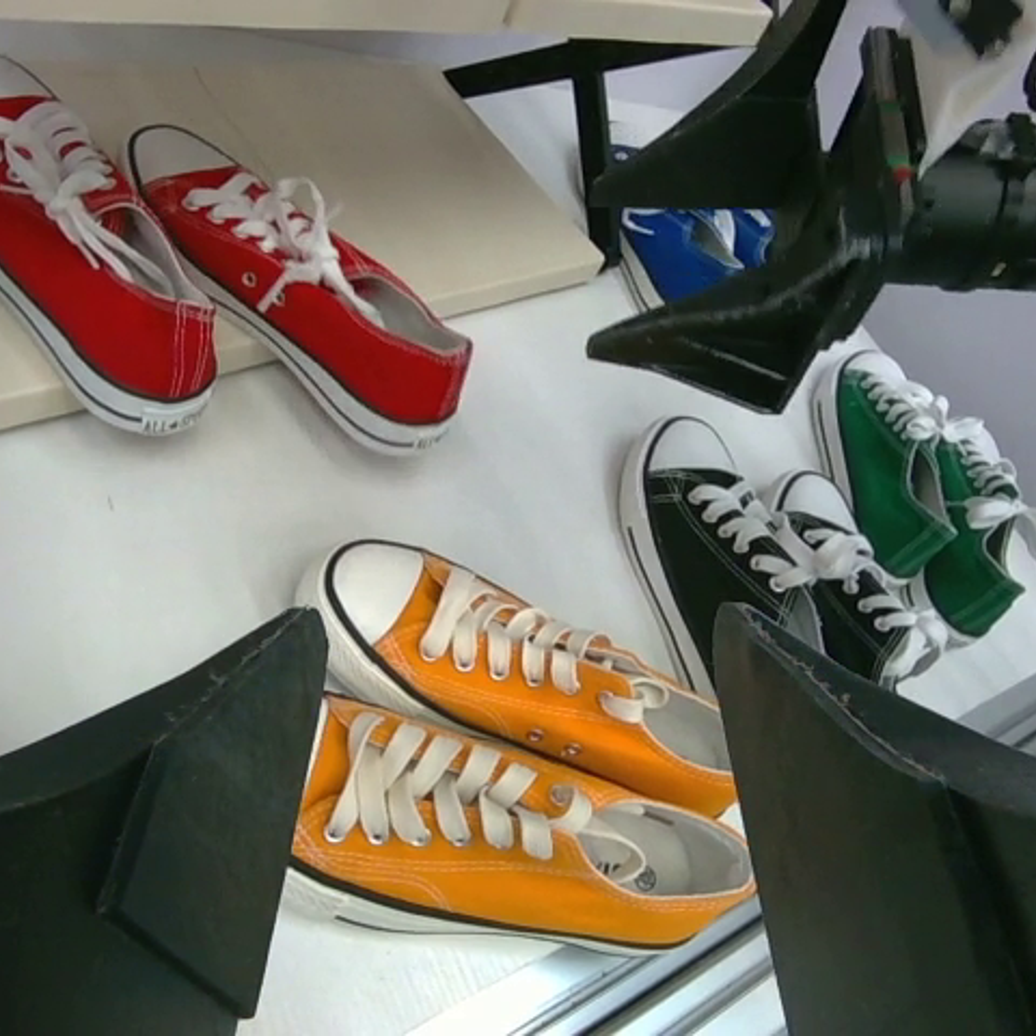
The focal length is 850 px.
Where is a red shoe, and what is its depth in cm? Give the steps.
Position in the image: (14, 182)
Endpoints: (0, 292), (130, 189)
Size in pixels = sqrt((130 - 0)^2 + (292 - 189)^2) = 166 px
Real size: about 8.0 cm
Depth = focal length * real size / size in pixels = 850 * 8.0 / 166 = 41.0 cm
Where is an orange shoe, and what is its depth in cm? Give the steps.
Position in the image: (430, 829)
Endpoints: (508, 931), (546, 763)
Size in pixels = sqrt((546 - 508)^2 + (931 - 763)^2) = 172 px
Real size: about 7.2 cm
Depth = focal length * real size / size in pixels = 850 * 7.2 / 172 = 35.6 cm
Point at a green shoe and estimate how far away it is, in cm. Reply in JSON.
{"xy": [877, 426], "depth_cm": 67.6}
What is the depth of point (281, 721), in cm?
12.3
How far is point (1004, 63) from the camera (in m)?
0.226
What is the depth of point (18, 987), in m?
0.064
